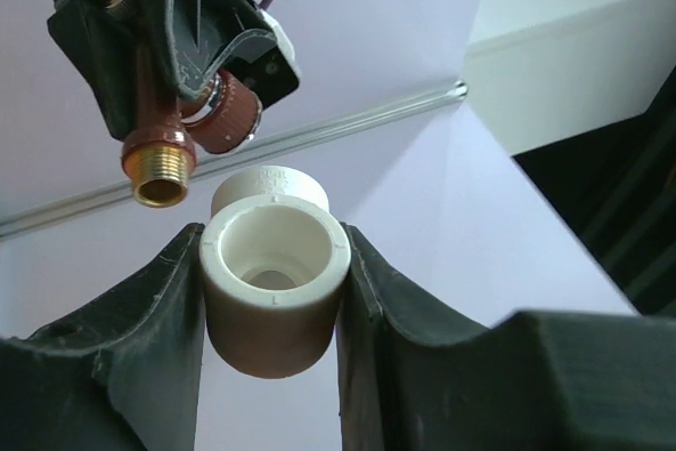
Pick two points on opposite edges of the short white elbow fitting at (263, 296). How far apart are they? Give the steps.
Physical span ≈ 5.5 cm
Opposite edges: (245, 372), (295, 170)
Span in pixels = √((295 − 245)² + (372 − 170)²) = 208 px
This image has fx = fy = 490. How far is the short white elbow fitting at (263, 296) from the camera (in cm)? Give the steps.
Depth = focal length × physical span ÷ span in pixels = 490 × 5.5 ÷ 208 = 13.0 cm
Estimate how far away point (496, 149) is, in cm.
92.5
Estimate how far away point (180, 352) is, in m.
0.094
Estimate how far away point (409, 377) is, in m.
0.057
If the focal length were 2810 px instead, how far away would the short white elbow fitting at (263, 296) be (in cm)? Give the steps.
Depth = focal length × physical span ÷ span in pixels = 2810 × 5.5 ÷ 208 = 74.3 cm
